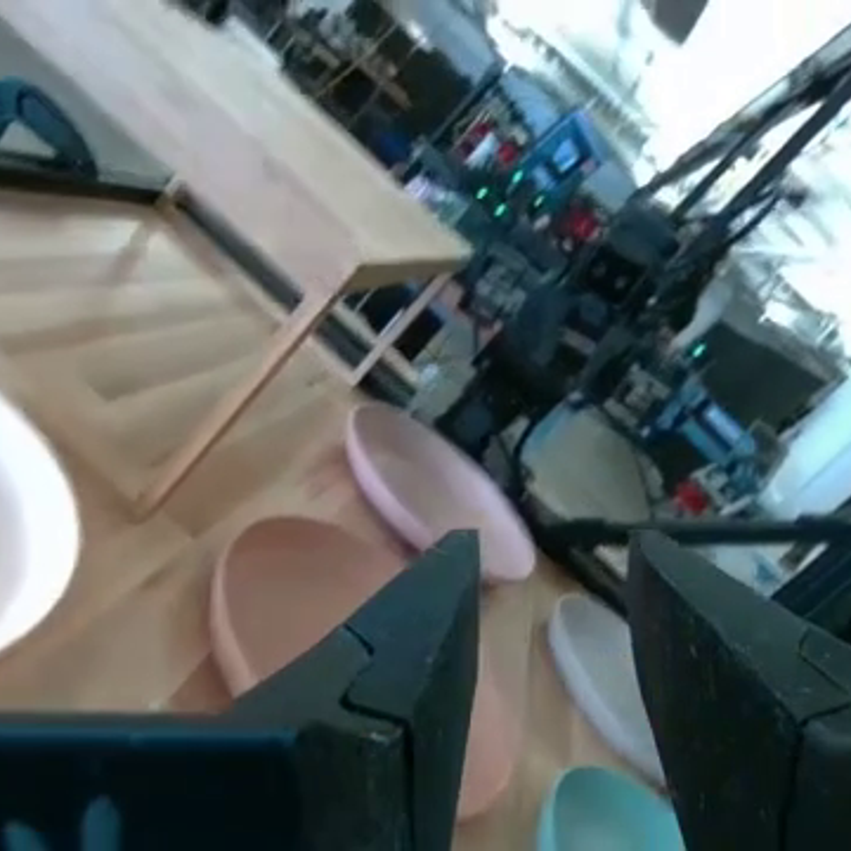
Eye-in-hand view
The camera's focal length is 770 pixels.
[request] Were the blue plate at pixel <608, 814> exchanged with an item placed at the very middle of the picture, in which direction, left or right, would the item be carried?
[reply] right
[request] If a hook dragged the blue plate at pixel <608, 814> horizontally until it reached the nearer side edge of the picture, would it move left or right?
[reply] right
